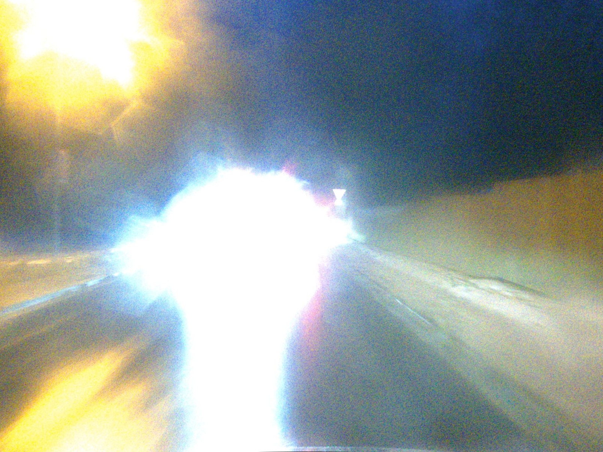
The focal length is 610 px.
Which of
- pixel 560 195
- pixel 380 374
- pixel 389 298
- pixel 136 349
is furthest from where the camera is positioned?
pixel 389 298

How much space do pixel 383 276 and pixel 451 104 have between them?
3270 cm

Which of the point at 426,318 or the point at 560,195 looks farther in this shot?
the point at 560,195

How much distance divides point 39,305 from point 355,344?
20.0 feet

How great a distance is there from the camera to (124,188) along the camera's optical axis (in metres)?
52.5

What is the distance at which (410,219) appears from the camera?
23.2m

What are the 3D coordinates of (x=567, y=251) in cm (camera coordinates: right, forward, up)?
(446, 1016, -41)

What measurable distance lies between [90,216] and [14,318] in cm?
4719

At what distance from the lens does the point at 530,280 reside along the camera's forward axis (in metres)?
11.7

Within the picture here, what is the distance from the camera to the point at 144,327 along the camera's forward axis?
853 centimetres

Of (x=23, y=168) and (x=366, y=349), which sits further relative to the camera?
(x=23, y=168)

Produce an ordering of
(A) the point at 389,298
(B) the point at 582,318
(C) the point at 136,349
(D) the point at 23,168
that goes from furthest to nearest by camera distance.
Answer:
(D) the point at 23,168
(A) the point at 389,298
(B) the point at 582,318
(C) the point at 136,349

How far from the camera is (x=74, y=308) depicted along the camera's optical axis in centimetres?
999

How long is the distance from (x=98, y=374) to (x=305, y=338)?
2806 mm

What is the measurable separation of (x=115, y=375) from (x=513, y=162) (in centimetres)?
4295

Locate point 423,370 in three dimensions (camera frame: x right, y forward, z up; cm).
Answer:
(128, 635, -144)

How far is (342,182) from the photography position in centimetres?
4032

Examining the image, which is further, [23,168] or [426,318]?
[23,168]

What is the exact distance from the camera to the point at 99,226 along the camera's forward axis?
53.5 metres

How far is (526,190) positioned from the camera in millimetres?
12002

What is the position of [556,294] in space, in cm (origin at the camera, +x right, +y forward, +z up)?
(439, 1042, -112)

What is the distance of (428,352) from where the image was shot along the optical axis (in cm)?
719

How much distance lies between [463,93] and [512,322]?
38968 millimetres
